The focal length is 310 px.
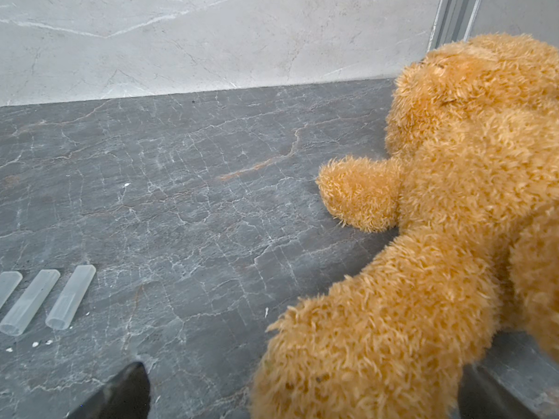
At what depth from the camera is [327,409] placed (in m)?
0.105

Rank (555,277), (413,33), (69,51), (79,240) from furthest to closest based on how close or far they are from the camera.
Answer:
(413,33), (69,51), (79,240), (555,277)

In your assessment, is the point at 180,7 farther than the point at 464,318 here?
Yes

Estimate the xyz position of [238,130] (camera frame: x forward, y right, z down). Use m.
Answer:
(0.345, -0.043, -0.081)

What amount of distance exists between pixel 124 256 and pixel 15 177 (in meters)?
0.154

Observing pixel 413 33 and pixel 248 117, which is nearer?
pixel 248 117

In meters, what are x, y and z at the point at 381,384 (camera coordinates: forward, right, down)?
(0.108, 0.036, 0.057)

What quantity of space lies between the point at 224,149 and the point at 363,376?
10.00 inches

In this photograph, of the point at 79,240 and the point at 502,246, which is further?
the point at 79,240

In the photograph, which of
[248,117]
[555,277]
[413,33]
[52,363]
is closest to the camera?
[555,277]

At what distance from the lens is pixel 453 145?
191 millimetres

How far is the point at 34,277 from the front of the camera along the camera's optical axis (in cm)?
23.3

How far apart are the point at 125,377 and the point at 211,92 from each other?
369mm

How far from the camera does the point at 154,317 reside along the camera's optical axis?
0.676 ft

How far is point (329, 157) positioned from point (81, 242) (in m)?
0.216

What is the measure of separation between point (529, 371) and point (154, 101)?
42.5 centimetres

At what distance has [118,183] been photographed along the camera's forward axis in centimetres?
29.3

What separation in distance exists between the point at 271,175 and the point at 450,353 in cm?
20.4

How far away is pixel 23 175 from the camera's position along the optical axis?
1.007ft

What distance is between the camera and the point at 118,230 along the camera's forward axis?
0.257 meters

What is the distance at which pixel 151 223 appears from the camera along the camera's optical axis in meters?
0.260

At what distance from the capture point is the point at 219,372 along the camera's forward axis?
0.592ft

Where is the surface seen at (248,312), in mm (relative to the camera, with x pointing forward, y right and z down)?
(203, -19, 60)
